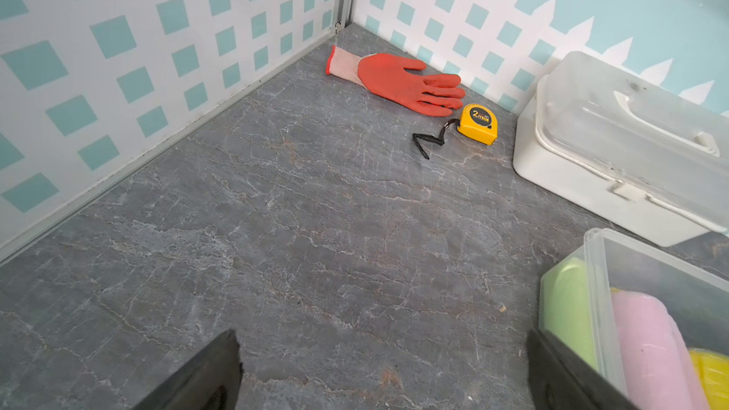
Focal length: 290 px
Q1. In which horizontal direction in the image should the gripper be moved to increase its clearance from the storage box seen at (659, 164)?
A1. left

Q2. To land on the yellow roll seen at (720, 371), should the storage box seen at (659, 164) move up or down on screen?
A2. down

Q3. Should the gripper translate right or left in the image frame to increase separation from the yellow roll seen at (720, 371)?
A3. left

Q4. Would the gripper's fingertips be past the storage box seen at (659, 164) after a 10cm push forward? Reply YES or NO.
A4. NO.

